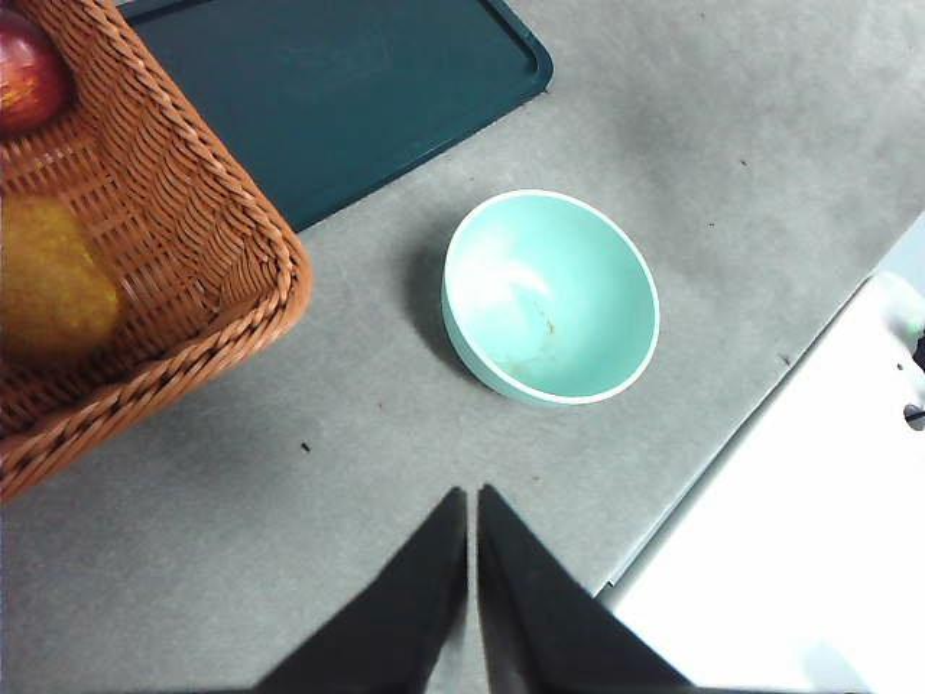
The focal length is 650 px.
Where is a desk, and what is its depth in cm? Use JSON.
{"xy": [363, 479], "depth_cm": 32.4}
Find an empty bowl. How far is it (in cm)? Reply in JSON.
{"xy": [549, 297], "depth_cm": 40.0}
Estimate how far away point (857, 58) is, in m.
0.612
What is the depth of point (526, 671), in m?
0.072
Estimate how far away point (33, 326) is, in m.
0.254
